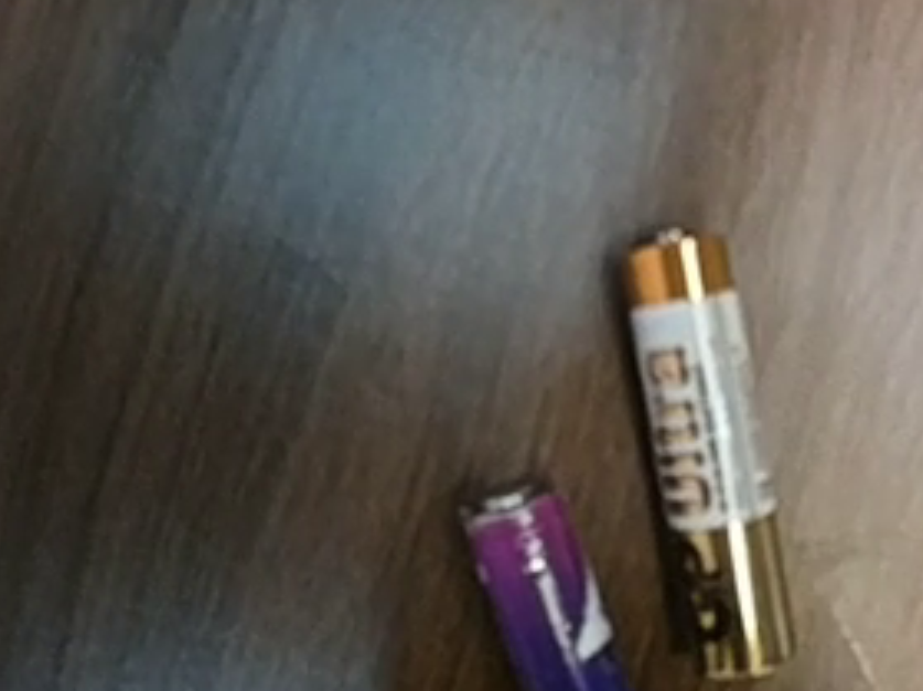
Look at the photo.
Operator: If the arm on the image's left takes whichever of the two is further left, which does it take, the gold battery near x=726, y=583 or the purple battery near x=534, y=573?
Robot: the purple battery
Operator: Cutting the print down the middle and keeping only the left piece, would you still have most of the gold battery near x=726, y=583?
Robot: no
